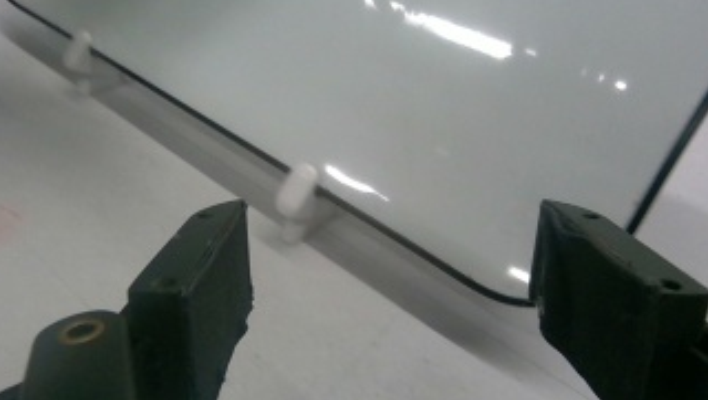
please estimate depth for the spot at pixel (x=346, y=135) 19.6 centimeters
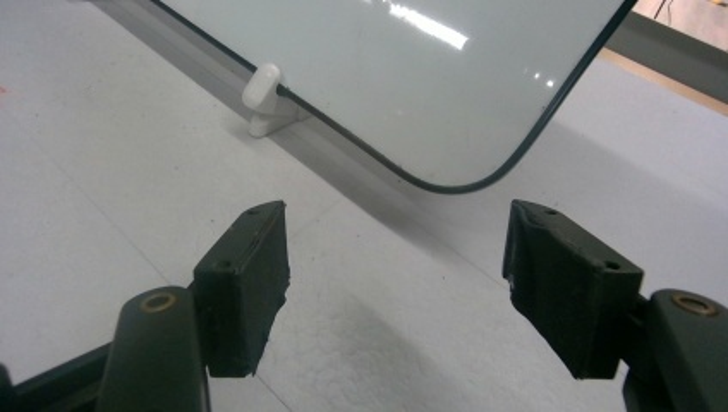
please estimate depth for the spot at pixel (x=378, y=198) 18.1 centimeters
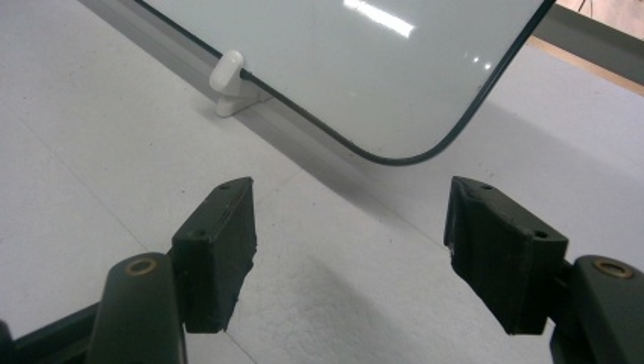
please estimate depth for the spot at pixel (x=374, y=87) 15.0 centimeters
